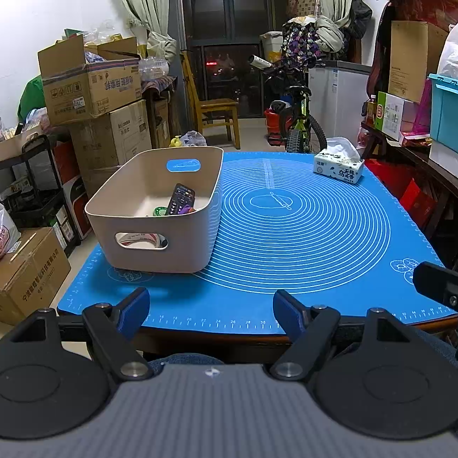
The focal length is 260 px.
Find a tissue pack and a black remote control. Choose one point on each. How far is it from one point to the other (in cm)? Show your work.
Tissue pack: pixel (339, 166), depth ~ 63.8 cm
Black remote control: pixel (180, 199), depth ~ 54.9 cm
Gap across the image ~ 42.5 cm
Depth gap = 63.8 - 54.9 = 8.9 cm
Total distance = sqrt(gap across the image**2 + depth gap**2) = sqrt(42.5**2 + 8.9**2) = 43.4 cm
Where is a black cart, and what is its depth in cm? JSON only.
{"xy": [33, 183], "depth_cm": 90.6}
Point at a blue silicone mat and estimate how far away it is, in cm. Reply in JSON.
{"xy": [301, 247], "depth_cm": 44.6}
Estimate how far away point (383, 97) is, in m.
1.009
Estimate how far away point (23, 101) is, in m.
1.046
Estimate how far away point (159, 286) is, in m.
0.391
